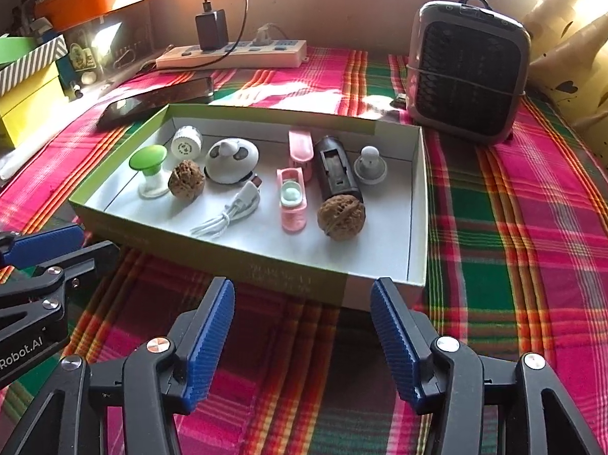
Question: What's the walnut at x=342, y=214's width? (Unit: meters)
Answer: 0.028 m

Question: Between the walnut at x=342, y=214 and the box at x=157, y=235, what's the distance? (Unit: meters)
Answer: 0.111 m

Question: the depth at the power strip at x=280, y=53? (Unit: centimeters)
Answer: 41.8 cm

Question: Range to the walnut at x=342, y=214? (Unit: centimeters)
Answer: 18.4 cm

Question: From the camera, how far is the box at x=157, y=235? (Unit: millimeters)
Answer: 169 mm

